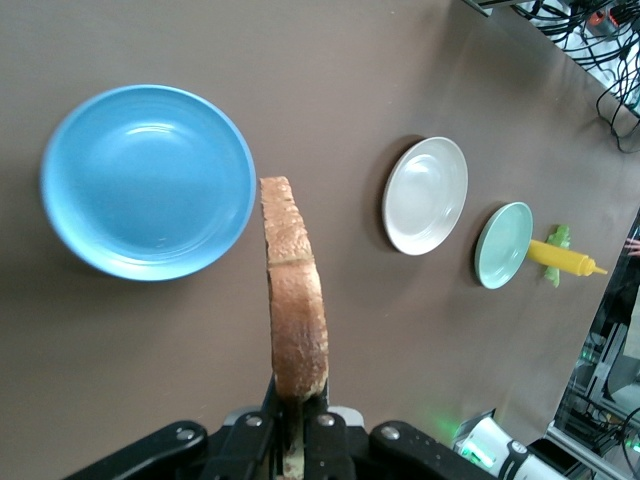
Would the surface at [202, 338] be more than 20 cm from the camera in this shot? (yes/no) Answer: yes
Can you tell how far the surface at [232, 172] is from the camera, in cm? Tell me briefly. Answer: 44.1 cm, roughly.
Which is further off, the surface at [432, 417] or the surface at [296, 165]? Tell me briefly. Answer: The surface at [432, 417] is the farther one.
